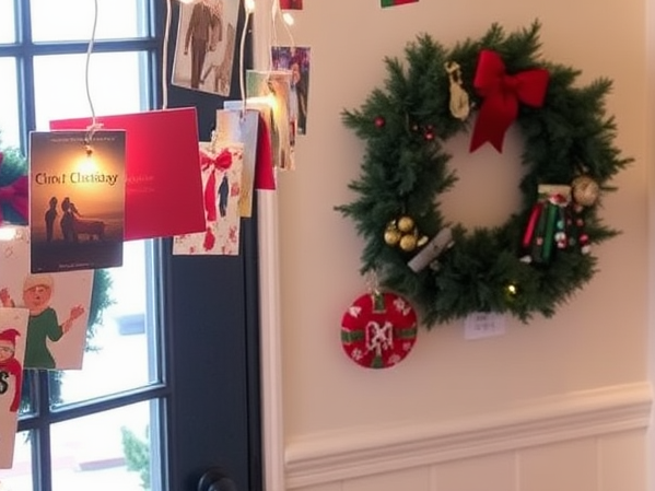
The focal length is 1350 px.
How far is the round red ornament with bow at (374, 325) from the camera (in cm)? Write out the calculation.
Edges: (379, 290), (379, 370)
Real size: about 14.7 cm
Apparent size = 370 - 290 = 80 px
Depth = focal length * real size / apparent size = 1350 * 14.7 / 80 = 248.1 cm
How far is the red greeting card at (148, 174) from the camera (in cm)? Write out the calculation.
Edges: (49, 127), (197, 127)
Real size: about 14.6 cm
Apparent size = 197 - 49 = 148 px
Depth = focal length * real size / apparent size = 1350 * 14.6 / 148 = 133.2 cm
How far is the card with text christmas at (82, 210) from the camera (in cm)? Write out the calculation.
Edges: (79, 130), (78, 270)
Real size: about 12.9 cm
Apparent size = sqrt((79 - 78)^2 + (270 - 130)^2) = 140 px
Depth = focal length * real size / apparent size = 1350 * 12.9 / 140 = 124.4 cm
